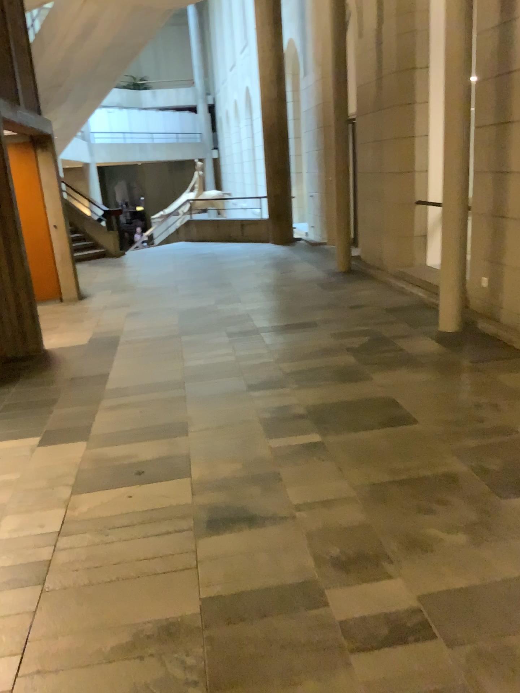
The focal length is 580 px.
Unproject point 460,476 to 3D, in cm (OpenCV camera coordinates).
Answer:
(97, 66, 280)

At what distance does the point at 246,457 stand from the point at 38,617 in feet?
4.36

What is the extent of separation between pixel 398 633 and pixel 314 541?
22.0 inches

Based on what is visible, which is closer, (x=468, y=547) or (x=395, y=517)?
(x=468, y=547)

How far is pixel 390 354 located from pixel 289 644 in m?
2.99

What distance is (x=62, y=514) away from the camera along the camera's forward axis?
273cm

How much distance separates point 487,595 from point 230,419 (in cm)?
192

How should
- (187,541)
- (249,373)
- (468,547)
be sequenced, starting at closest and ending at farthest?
(468,547) → (187,541) → (249,373)

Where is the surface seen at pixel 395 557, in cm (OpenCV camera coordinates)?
(53, 85, 226)

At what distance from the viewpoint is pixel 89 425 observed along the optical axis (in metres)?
3.74

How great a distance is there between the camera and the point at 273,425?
11.5 feet

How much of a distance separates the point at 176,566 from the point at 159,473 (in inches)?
30.7

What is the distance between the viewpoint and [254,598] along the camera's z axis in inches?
83.0

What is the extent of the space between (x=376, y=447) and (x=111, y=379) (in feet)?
7.55

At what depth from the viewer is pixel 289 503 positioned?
2680 millimetres

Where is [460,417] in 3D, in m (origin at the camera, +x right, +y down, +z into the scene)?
(1.19, 0.46, 3.43)

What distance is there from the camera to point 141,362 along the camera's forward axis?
191 inches

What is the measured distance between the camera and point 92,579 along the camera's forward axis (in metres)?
2.27

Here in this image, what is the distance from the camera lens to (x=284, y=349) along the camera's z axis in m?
4.87

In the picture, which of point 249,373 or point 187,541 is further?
point 249,373

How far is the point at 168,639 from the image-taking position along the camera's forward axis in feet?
6.43

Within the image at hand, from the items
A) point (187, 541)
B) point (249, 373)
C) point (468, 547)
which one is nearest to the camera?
point (468, 547)
